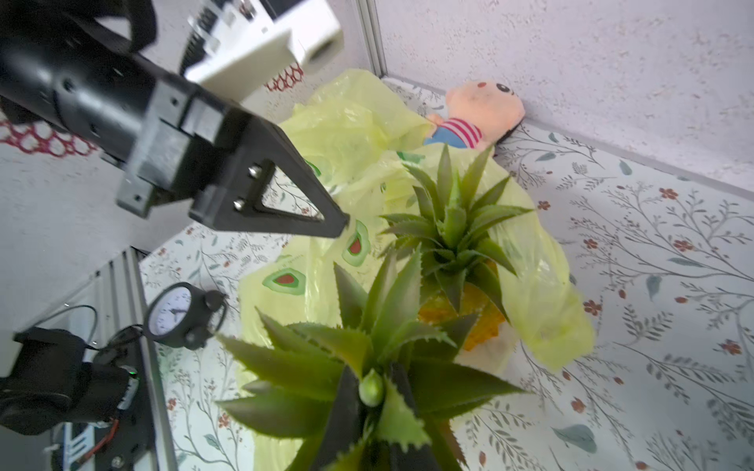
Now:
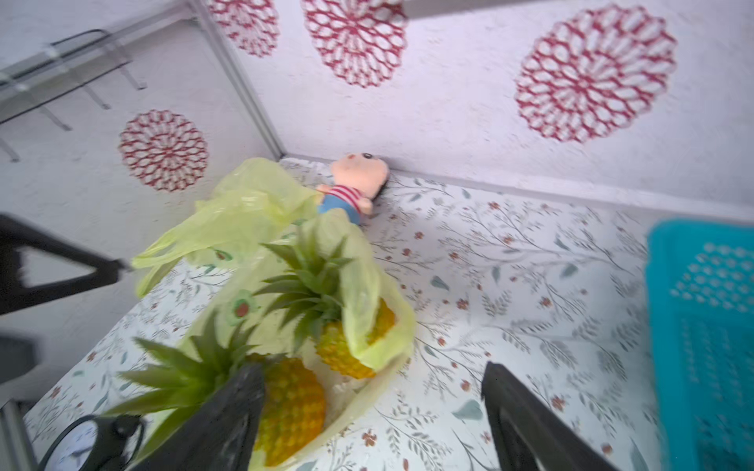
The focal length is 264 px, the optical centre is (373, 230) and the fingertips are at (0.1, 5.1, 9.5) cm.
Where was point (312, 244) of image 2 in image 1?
[473, 179]
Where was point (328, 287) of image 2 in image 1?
[471, 240]
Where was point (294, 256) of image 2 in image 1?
[438, 190]
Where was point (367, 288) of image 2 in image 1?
[547, 257]
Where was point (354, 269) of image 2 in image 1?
[522, 225]
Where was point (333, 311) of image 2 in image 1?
[466, 273]
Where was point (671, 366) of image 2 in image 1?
out of view
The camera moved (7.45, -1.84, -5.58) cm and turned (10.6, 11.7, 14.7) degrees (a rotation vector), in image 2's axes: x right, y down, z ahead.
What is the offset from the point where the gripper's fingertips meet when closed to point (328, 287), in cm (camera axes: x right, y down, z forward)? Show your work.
Same point in image 1: (471, 240)
Lens distortion: small
Without the rotation = (471, 240) rotated by (-10.6, -11.7, -14.7) degrees = (420, 270)
Parallax in x = 420 − 328 = 92 px
Pixels from centre = 420 − 373 = 47 px
Depth = (focal length × move right − pixels from centre × move ahead) ÷ parallax = (264 × 7.45 − 47 × (-5.58)) ÷ 92 = (1966.8 − (-262.26)) ÷ 92 = 2229.06 ÷ 92 = 24.2 cm
Right of the camera ≈ -4.2 cm
Down from the camera ≈ 4.8 cm
From the fingertips = (right, down, depth) − fingertips = (-4.2, 4.8, 24.2) − (0.1, 5.1, 9.5) = (-4.3, -0.3, 14.7) cm
Would closing now pinch that exact spot? no
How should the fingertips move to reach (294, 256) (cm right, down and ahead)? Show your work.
Same point in image 1: (438, 190)
Lens distortion: small
Without the rotation = (438, 190) rotated by (-10.6, -11.7, -14.7) degrees = (377, 231)
Parallax in x = 377 − 294 = 83 px
Pixels from centre = 377 − 373 = 4 px
Depth = (focal length × move right − pixels from centre × move ahead) ÷ parallax = (264 × 7.45 − 4 × (-5.58)) ÷ 83 = (1966.8 − (-22.32)) ÷ 83 = 1989.12 ÷ 83 = 24.0 cm
Right of the camera ≈ -7.2 cm
Down from the camera ≈ 2.2 cm
From the fingertips = (right, down, depth) − fingertips = (-7.2, 2.2, 24.0) − (0.1, 5.1, 9.5) = (-7.3, -2.9, 14.5) cm
Would closing now pinch that exact spot? no
